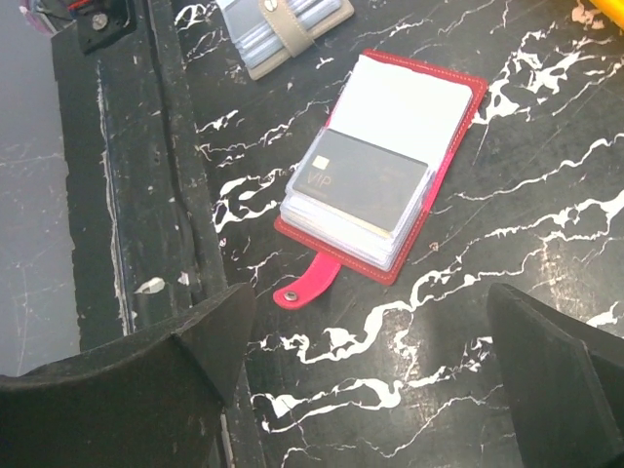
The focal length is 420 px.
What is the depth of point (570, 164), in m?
0.269
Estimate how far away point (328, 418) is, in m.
0.283
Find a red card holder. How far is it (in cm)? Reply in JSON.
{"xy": [306, 288], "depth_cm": 29.2}
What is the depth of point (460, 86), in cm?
29.2
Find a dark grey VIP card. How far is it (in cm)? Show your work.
Pixel: (355, 175)
Endpoints: (343, 212), (372, 145)
Apparent size = √((372 - 343)² + (212 - 145)²) = 73 px
True size ≈ 5.2 cm
Depth = focal length · true size / apparent size = 420 · 5.2 / 73 = 29.9 cm
